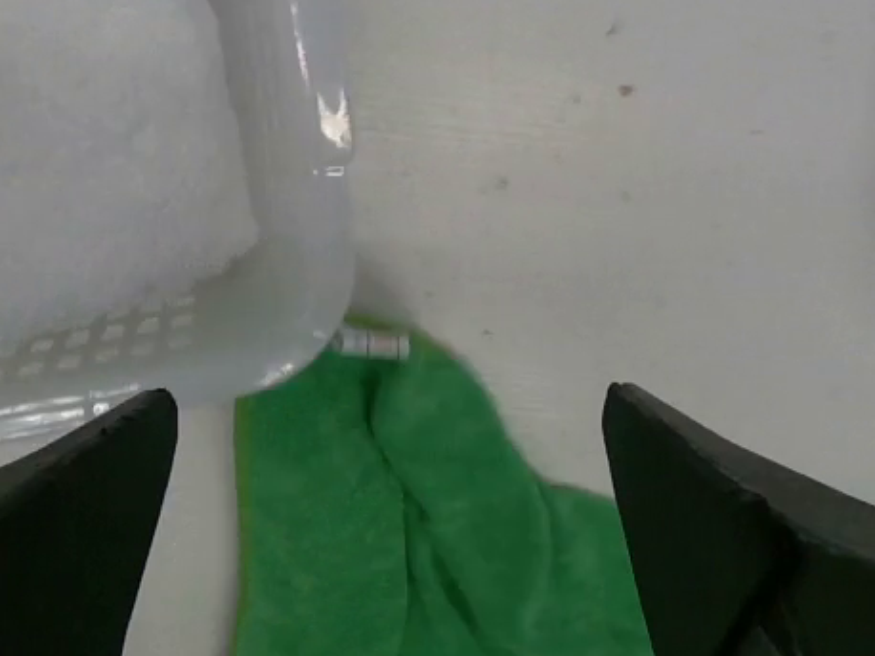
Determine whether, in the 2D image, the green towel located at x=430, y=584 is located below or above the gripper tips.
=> below
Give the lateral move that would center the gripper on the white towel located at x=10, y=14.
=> 3.7 inches left
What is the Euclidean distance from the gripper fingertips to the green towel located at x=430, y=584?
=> approx. 9.1 inches
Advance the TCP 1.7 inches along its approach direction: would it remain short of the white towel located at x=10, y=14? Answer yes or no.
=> yes
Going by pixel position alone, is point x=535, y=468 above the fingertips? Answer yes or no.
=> no
